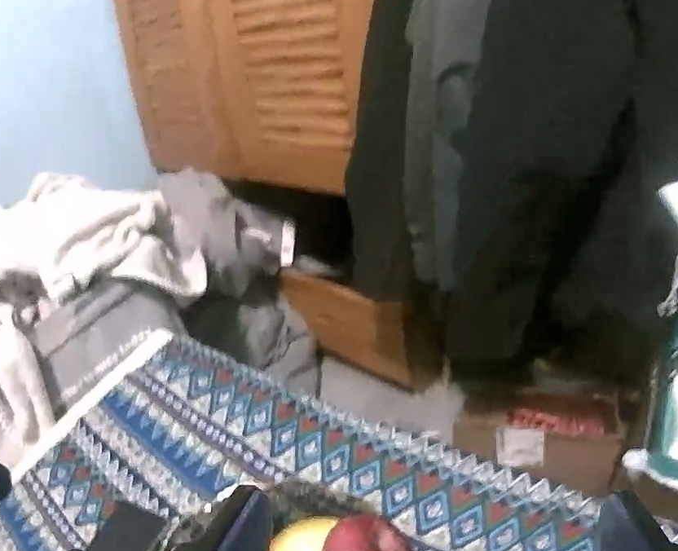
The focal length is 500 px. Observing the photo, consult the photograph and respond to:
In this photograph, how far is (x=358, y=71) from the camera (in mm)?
688

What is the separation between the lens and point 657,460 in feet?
1.36

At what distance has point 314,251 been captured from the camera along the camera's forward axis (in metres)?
1.12

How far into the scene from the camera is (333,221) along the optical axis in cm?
113.1

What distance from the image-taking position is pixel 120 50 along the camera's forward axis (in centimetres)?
108.9

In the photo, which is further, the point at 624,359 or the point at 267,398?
the point at 624,359

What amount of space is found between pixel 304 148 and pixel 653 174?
0.56 meters

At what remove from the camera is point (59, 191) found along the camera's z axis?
732mm

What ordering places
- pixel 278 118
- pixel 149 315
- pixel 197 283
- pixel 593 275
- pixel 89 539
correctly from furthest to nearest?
pixel 278 118 → pixel 197 283 → pixel 149 315 → pixel 593 275 → pixel 89 539

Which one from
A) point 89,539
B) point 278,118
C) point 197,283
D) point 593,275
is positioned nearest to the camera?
point 89,539

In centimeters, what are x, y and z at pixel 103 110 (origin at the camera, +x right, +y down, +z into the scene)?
(-59.3, -42.4, 111.2)

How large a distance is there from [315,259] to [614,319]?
677 mm

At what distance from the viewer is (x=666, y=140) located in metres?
0.44

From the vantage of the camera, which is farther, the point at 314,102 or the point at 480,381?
the point at 480,381

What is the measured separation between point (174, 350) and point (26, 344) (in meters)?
0.21

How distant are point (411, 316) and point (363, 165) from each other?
1.084 feet

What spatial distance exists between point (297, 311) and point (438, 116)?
63.7 cm

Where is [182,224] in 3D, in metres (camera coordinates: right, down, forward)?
(-0.250, -0.086, 0.774)

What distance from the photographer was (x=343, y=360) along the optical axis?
1.11 metres

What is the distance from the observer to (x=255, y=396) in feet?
1.80

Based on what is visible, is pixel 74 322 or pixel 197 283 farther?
pixel 197 283

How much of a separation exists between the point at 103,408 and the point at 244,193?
2.068ft

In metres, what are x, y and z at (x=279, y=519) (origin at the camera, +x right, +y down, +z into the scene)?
(-0.060, 0.213, 0.411)
